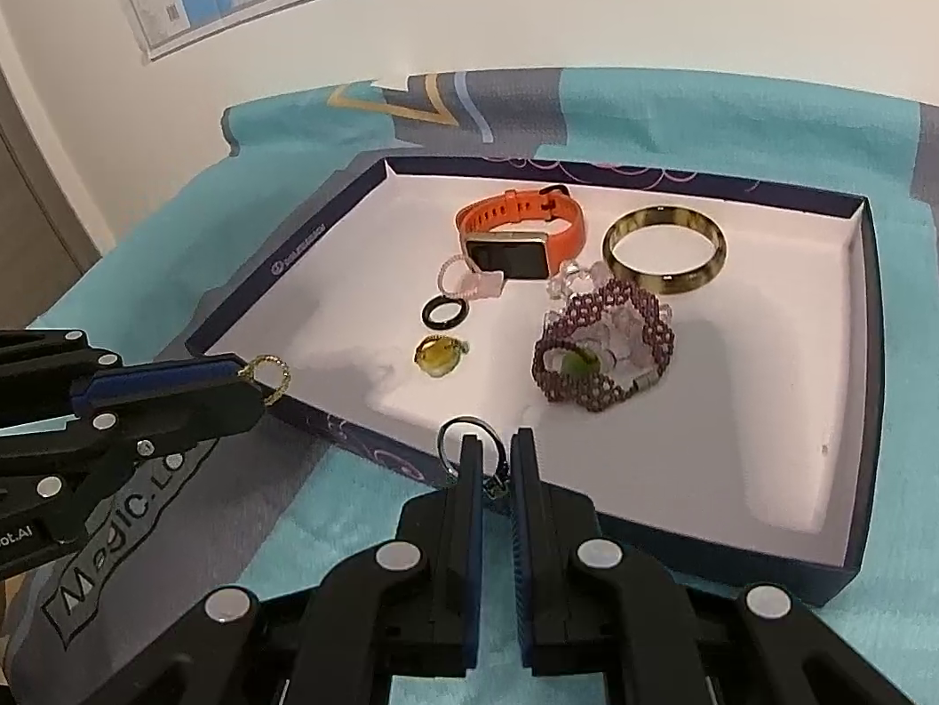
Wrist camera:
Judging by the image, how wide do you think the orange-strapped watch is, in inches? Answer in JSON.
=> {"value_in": 2.4}
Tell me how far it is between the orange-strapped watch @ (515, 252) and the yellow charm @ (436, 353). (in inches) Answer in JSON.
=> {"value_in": 2.5}
